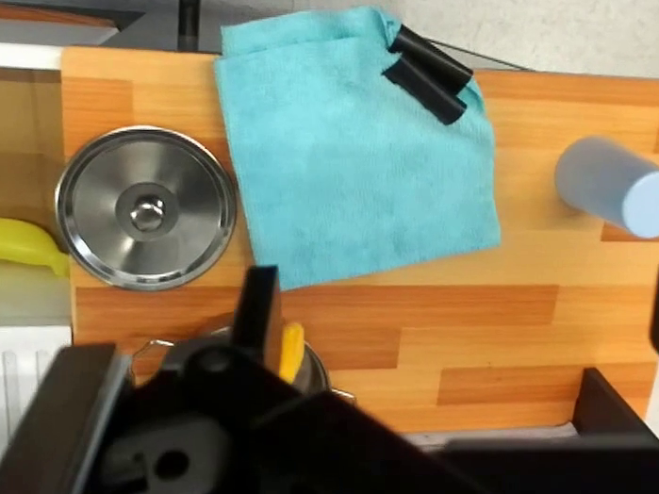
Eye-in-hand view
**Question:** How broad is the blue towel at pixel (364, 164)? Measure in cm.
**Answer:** It's about 15.6 cm across.

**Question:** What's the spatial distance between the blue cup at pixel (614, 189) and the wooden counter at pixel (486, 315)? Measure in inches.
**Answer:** Looks like 5.2 in.

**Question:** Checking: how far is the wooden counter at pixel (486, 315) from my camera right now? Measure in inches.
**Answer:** Around 19.0 in.

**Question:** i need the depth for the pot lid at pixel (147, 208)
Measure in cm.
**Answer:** Depth: 40.5 cm.

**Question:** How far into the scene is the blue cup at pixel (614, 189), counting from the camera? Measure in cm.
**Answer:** About 40.3 cm from the camera.

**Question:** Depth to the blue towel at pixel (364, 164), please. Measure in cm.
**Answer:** It's roughly 42.4 cm from the lens.

